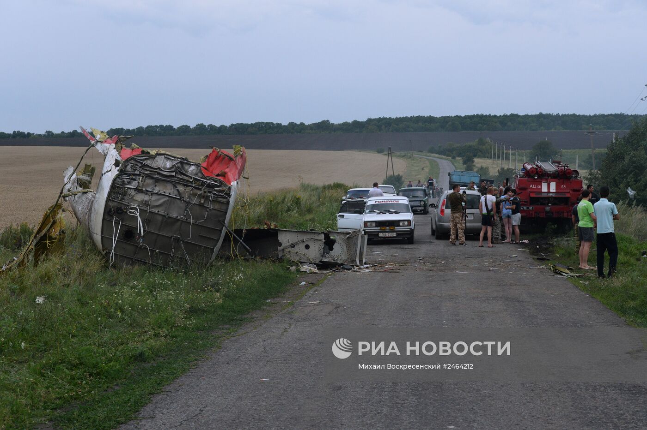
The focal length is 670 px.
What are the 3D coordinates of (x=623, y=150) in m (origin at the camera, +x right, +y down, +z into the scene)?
(17.78, -3.83, 39.66)

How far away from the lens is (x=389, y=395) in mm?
5863

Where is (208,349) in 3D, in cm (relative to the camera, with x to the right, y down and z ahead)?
(-137, 160, 796)

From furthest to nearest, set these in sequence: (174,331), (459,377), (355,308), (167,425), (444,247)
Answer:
(444,247) > (355,308) > (174,331) > (459,377) > (167,425)

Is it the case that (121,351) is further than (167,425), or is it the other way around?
(121,351)

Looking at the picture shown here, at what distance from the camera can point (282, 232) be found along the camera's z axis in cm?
1593

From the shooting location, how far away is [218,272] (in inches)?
532

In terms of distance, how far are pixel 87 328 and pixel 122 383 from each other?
2.21 m

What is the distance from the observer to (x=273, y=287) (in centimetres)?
1287

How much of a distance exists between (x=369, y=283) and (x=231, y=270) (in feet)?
9.44

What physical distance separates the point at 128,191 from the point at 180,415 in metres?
8.77

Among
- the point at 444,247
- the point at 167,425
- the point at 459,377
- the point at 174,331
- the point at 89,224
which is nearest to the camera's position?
the point at 167,425

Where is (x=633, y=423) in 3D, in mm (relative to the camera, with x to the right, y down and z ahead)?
(2295, 1543, 4941)

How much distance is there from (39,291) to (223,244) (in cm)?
553

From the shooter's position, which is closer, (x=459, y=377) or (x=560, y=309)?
(x=459, y=377)

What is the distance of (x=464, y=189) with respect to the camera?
22047 millimetres

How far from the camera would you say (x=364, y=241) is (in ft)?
54.8

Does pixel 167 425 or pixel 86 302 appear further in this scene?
pixel 86 302

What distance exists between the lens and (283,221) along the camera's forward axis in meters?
25.8

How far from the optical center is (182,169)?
46.9ft

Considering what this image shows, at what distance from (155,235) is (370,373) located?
7969mm

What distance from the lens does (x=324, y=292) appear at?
1221cm

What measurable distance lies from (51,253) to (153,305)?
4.72 m
